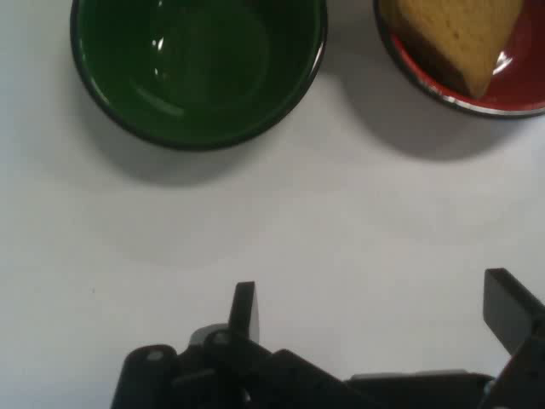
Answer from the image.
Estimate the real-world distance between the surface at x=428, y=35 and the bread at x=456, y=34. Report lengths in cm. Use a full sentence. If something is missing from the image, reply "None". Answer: The real-world distance between the surface at x=428, y=35 and the bread at x=456, y=34 is approximately 1.8 cm.
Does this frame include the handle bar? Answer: no
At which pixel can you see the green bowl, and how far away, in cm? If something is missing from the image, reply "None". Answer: x=197, y=69, 39.6 cm
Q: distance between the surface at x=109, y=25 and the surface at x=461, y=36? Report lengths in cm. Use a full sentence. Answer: A string stretched from the surface at x=109, y=25 to the surface at x=461, y=36 would measure 23.7 cm.
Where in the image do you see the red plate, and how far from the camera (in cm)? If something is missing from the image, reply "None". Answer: x=511, y=93, 37.1 cm
